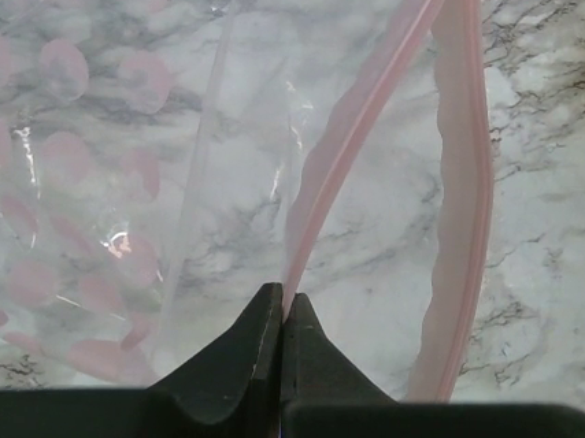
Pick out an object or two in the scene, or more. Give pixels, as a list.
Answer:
- clear crinkly zip-top bag [69, 149]

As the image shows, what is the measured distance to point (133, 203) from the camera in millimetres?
351

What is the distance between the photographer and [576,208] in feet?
1.155

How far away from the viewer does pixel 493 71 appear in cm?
34.6

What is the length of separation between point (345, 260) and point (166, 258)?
0.387ft

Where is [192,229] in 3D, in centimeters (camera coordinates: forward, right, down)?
(35.2, -6.5, 0.7)

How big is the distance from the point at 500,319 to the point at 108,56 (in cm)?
30.9

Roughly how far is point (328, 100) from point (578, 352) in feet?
0.794

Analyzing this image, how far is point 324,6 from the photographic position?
0.343 m

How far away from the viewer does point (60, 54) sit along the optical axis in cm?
34.4

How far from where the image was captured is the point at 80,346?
35.7 centimetres

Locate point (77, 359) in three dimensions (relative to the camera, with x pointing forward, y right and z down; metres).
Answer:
(0.358, -0.144, 0.094)

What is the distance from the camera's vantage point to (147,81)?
0.346 metres

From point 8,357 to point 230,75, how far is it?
238 mm

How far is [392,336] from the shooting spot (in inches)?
14.08
